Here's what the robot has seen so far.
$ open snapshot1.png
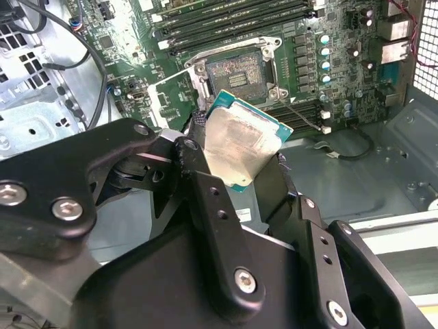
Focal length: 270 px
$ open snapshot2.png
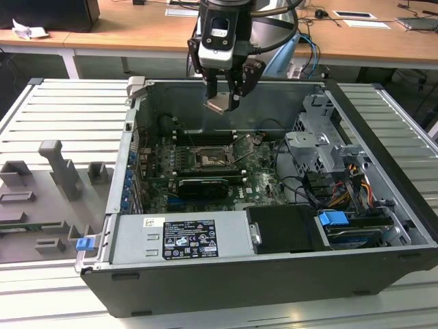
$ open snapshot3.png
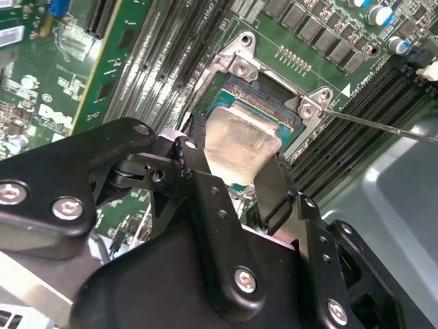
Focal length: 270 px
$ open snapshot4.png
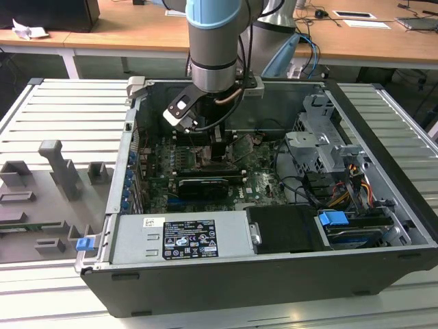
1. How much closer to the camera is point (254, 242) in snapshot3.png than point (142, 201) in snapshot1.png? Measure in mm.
237
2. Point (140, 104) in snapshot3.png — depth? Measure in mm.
159
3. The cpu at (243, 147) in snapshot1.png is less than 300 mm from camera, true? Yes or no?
Yes
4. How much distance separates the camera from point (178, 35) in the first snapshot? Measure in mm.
268
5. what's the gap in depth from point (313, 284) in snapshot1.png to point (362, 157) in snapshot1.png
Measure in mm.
210
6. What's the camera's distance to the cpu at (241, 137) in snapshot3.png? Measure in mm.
143
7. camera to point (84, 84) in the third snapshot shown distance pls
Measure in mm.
155
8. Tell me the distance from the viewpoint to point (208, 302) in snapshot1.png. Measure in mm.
61
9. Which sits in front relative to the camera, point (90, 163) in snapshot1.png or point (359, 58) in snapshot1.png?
point (90, 163) in snapshot1.png
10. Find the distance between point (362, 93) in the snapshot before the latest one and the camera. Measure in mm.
157
